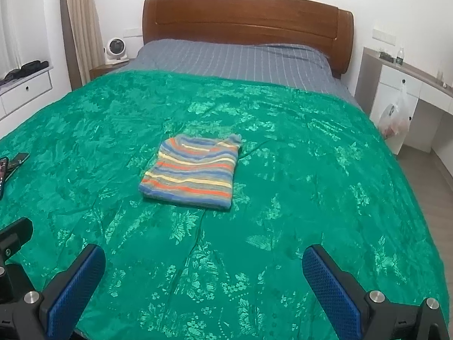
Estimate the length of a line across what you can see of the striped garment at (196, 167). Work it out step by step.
Actual span ≈ 17.6 cm
Edge pixels: (157, 161), (233, 173)
Span in the image = √((233 - 157)² + (173 - 161)²) = 77 px
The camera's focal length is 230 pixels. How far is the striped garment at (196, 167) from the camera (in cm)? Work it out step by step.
Depth = focal length · actual span / span in the image = 230 · 17.6 / 77 = 52.6 cm
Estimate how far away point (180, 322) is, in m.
0.281
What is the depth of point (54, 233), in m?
0.386
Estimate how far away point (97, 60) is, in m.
2.029
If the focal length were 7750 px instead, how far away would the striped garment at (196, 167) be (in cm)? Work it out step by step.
Depth = focal length · actual span / span in the image = 7750 · 17.6 / 77 = 1771.4 cm
